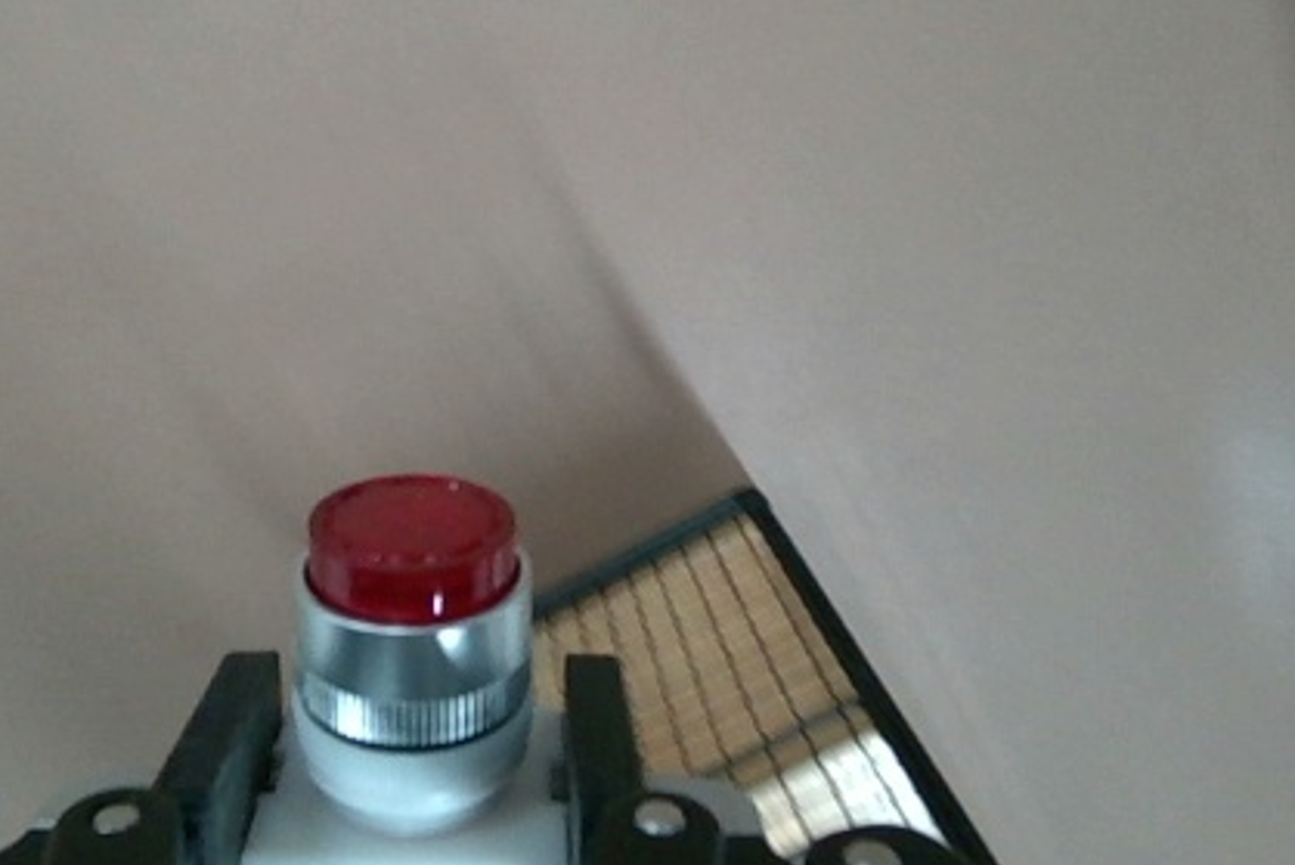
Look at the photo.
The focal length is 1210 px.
### Hey, how wide's the red button at x=410, y=547? Use mm. Digits only.
23

### I want to know how far the red button at x=410, y=547 is from the camera. Use mm. Digits only.
132

